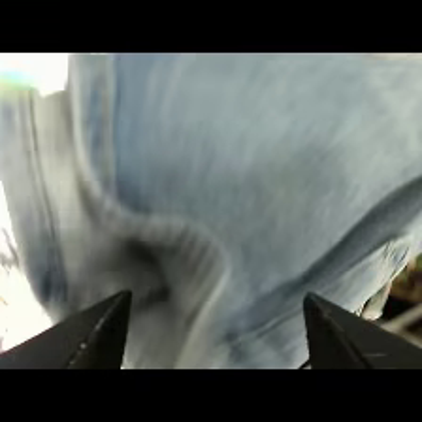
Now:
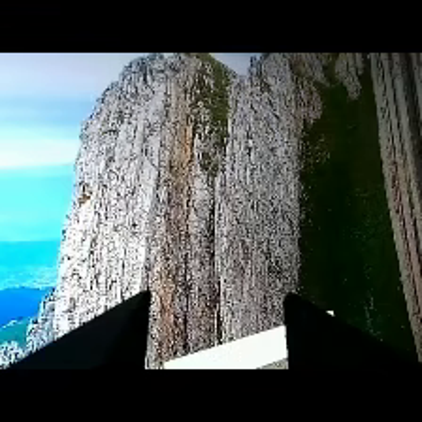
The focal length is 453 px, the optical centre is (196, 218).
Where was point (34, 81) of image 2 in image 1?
out of view
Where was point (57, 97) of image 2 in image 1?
out of view
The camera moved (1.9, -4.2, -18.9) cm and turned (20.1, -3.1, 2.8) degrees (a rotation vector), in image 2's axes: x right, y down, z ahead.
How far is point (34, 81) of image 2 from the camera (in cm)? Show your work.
Match in image 1: out of view, so can't triangulate
Depth ≈ 43.4 cm
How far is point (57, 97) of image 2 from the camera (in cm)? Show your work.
Match in image 1: out of view, so can't triangulate
Depth ≈ 44.2 cm
